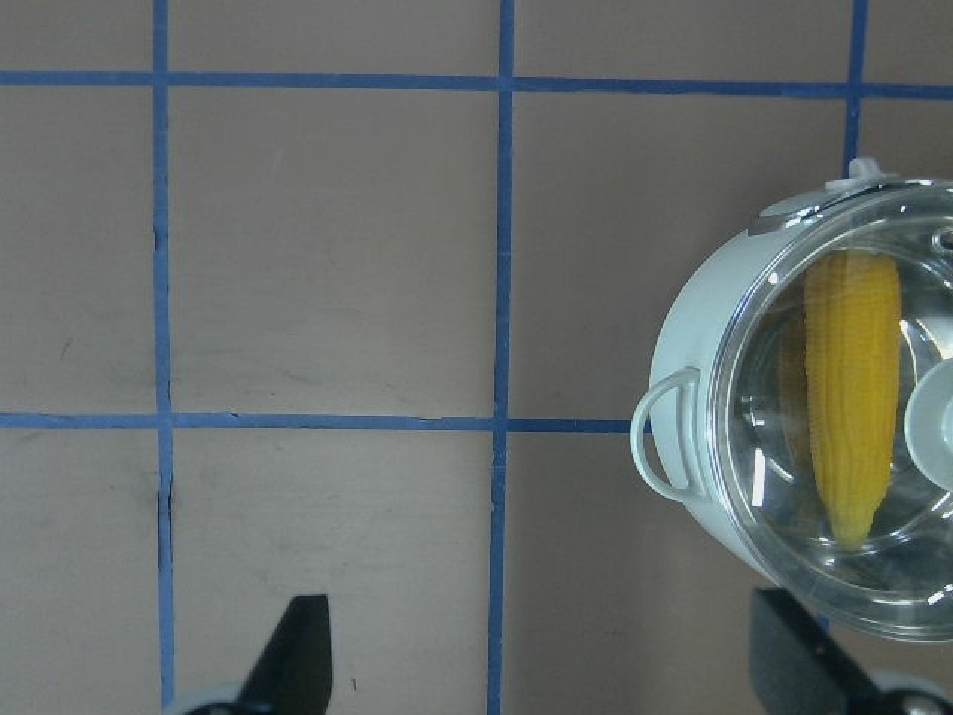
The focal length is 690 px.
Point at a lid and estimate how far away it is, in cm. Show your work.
Location: (842, 326)
Endpoints: (829, 201), (829, 614)
Apparent size = 614 - 201 = 413 px
Real size ~ 22.0 cm
Distance = focal length * real size / apparent size = 690 * 22.0 / 413 = 36.8 cm
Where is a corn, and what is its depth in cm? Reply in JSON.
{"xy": [852, 286], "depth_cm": 39.4}
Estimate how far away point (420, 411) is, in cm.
48.9
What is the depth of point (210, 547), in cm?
49.5
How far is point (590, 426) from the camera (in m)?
0.490
